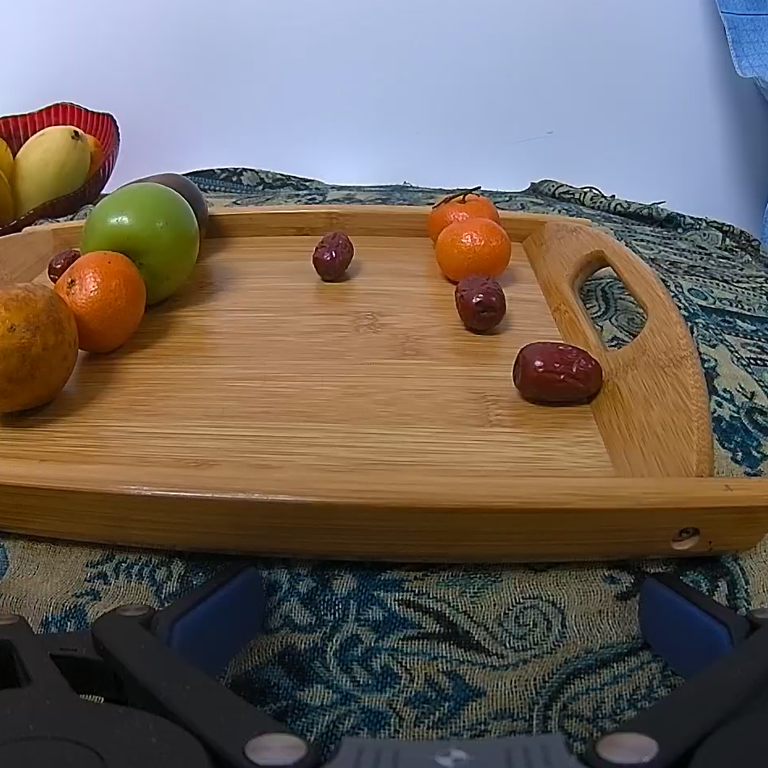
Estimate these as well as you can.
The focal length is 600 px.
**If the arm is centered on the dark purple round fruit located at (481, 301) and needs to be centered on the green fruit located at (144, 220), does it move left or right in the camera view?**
left

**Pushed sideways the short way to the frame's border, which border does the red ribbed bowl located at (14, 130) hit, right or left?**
left

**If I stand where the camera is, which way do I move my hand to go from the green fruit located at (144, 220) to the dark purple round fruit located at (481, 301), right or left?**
right

